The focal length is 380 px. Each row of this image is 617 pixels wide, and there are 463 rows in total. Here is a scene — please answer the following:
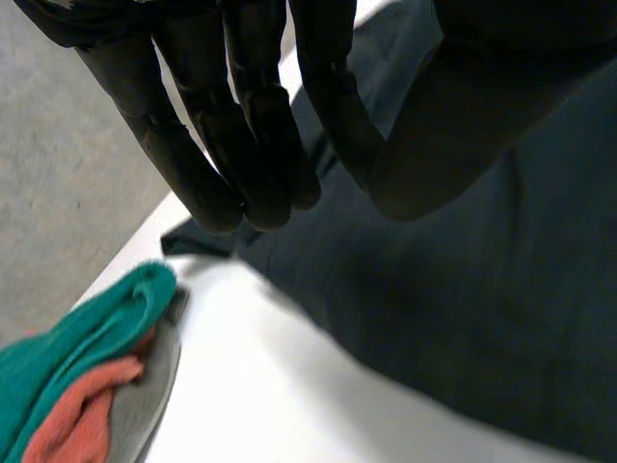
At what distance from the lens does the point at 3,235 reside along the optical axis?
581 millimetres

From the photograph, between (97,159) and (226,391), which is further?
(97,159)

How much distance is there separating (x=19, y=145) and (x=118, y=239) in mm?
205

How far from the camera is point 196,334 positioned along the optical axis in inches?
13.72

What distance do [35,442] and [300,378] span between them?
190 mm

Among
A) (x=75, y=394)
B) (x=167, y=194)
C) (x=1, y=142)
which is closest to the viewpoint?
(x=75, y=394)

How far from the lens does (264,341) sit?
0.982ft

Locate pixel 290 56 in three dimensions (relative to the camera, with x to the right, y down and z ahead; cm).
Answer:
(-3.9, -37.3, 78.7)

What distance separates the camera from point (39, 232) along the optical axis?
0.607 meters

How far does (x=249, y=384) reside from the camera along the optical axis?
0.281m

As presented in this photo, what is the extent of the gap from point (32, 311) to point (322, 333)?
1.925 feet

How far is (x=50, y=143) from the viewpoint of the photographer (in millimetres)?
593

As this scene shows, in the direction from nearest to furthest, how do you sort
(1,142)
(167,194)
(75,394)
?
(75,394) → (1,142) → (167,194)

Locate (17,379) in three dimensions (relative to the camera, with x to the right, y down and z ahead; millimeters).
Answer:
(-226, 112, 291)

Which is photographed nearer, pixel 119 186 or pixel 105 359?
pixel 105 359

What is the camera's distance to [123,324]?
336 mm

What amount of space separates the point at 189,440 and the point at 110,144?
21.31 inches

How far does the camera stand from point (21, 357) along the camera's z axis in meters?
0.322

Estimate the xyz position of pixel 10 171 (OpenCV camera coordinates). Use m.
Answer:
(-0.455, -0.097, 0.571)

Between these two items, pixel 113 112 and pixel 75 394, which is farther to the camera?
pixel 113 112

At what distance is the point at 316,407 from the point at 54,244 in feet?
1.910

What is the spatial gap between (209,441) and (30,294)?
20.73 inches

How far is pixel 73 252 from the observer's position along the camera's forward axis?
2.106ft
